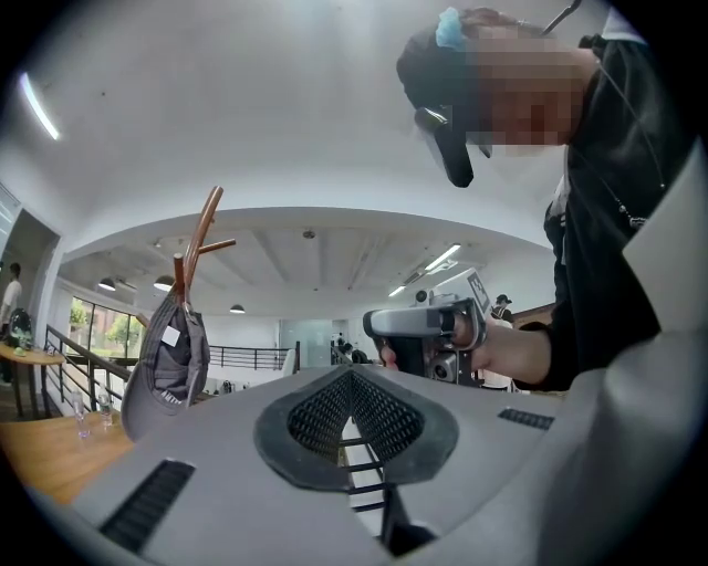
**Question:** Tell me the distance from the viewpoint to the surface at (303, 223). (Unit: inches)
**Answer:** ~49.5in.

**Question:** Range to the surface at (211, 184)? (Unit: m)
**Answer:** ~1.041m.

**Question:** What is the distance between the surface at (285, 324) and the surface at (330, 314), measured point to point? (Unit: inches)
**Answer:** ~79.5in.

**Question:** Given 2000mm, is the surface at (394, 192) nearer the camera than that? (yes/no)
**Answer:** Yes.

